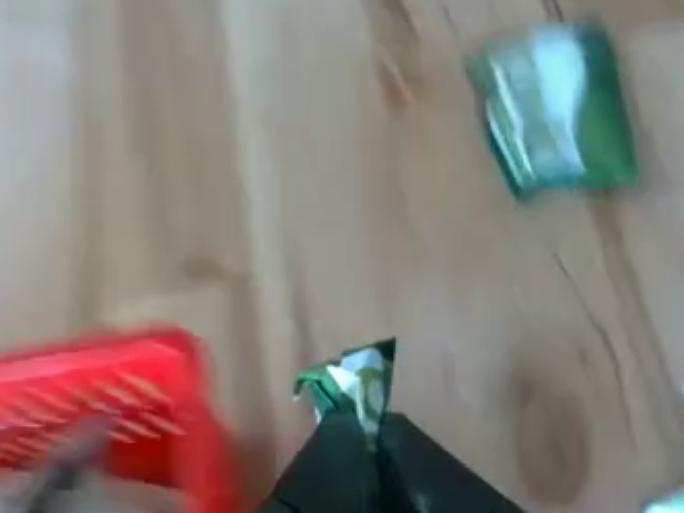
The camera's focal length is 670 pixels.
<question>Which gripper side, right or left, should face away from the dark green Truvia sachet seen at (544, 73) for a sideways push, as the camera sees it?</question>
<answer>left</answer>
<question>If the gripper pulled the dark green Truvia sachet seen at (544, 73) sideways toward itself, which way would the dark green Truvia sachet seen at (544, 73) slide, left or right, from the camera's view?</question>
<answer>left</answer>
